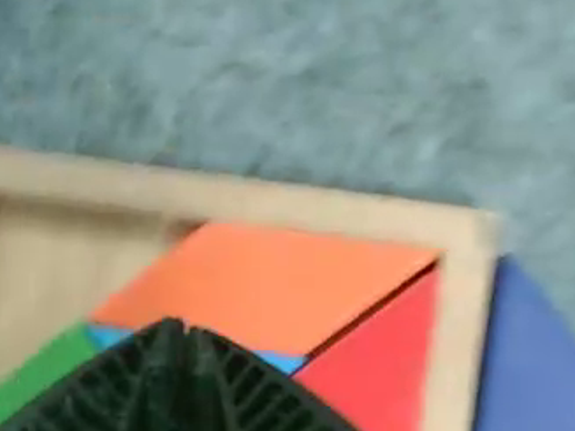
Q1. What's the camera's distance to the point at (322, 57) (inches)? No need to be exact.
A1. Close to 7 inches.

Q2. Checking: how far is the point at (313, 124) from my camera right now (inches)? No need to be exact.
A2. Looks like 7 inches.

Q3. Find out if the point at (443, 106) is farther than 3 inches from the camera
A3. Yes.

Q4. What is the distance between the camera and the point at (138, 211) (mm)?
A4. I'd say 175 millimeters.

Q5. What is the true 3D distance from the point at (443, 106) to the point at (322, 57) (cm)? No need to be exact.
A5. ~3 centimeters

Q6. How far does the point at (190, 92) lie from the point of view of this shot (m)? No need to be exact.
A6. The depth is 0.18 meters.

